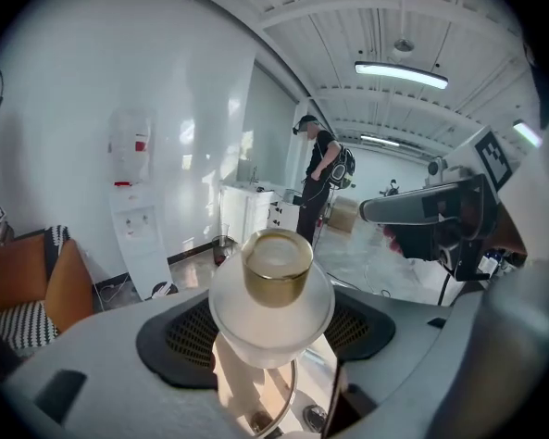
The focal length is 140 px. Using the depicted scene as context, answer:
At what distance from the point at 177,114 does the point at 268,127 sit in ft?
4.956

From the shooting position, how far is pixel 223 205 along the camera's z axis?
4.981 feet

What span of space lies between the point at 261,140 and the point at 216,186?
111.4cm

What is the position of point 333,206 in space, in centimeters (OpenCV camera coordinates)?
(135.1, -28.2, 305.2)

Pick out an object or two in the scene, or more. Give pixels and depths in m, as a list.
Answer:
- container (275, 278): 0.060 m

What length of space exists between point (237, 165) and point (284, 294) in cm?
172.1

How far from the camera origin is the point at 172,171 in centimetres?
98.0

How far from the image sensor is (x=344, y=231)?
3001 millimetres

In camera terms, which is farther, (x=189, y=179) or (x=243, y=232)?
(x=243, y=232)

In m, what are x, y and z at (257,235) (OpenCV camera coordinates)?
(-0.009, 0.009, 0.078)

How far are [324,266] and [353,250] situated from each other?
85.9cm

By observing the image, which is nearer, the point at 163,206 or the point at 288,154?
the point at 163,206

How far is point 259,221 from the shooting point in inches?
58.69

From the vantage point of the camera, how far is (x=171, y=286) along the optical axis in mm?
370

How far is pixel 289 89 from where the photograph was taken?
79.37 inches

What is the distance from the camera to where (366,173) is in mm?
4637

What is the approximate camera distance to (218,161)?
1.338 metres

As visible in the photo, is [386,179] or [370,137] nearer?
[370,137]
